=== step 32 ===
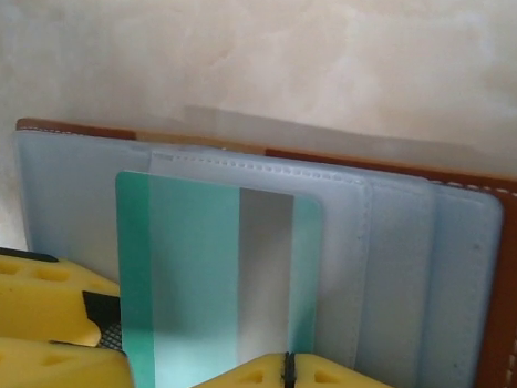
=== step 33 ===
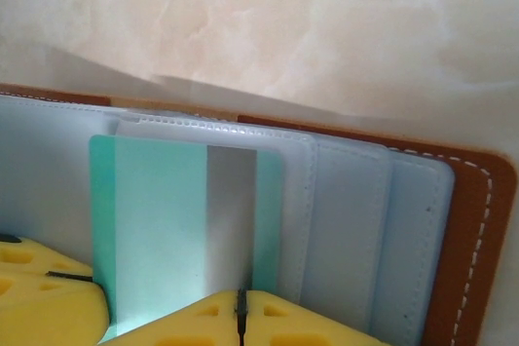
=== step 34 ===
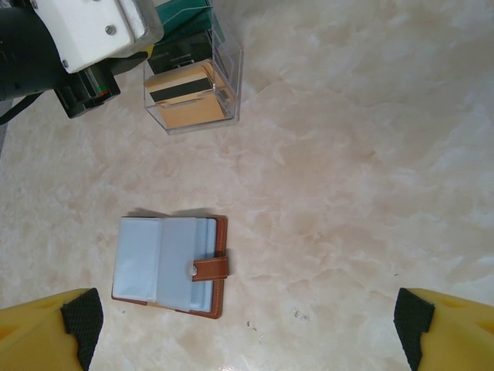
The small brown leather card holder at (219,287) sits thirty-one centimetres from the camera.
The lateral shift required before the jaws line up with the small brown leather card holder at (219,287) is three centimetres left.
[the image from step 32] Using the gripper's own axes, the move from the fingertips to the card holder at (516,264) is four centimetres right, three centimetres up and one centimetre back.
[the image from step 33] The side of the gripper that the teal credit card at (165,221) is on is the left.
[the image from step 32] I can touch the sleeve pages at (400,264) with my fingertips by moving two centimetres right, three centimetres up and zero centimetres back.
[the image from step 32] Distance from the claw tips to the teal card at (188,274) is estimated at three centimetres.
